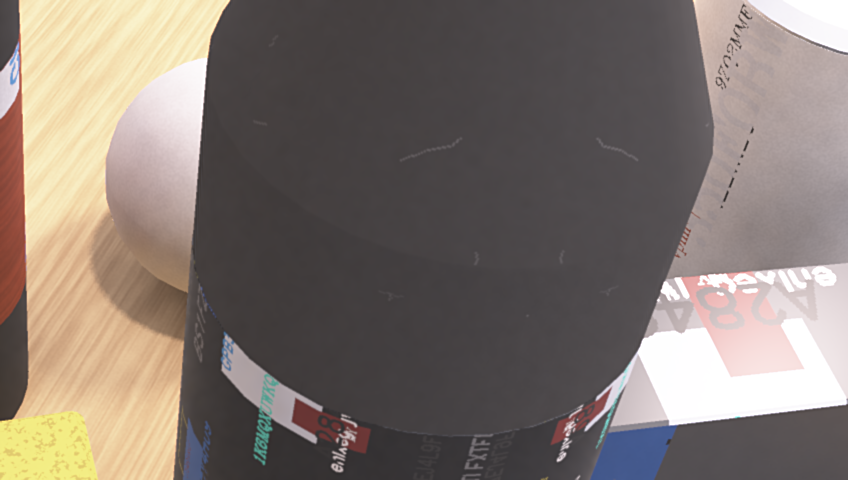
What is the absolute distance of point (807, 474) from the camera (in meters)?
0.337

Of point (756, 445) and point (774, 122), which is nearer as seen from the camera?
point (756, 445)

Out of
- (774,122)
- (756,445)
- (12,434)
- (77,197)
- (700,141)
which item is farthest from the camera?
(77,197)

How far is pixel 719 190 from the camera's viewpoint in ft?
1.443

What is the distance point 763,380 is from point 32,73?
28.0cm

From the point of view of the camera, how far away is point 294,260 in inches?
8.55

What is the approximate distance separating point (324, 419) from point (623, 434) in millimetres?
91

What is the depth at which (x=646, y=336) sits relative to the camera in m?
0.324

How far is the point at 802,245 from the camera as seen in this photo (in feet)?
1.454

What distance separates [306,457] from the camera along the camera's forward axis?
0.242 meters

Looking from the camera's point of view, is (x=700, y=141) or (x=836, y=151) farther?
(x=836, y=151)

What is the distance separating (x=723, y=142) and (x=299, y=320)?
233 millimetres

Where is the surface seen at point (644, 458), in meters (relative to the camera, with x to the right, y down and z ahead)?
(0.044, 0.044, 0.315)

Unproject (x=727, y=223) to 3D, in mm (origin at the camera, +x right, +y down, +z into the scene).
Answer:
(85, -5, 444)

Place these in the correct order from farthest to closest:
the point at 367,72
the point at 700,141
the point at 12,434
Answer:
the point at 12,434 > the point at 700,141 > the point at 367,72

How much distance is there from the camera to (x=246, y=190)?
0.716ft

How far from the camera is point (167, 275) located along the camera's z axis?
421 mm

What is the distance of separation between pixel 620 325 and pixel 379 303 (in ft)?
0.127

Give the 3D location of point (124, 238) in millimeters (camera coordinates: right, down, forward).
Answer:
(-80, 0, 424)

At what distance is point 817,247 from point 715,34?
70 millimetres

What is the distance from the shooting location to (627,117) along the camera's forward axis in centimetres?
20.7

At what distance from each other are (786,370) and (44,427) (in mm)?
170
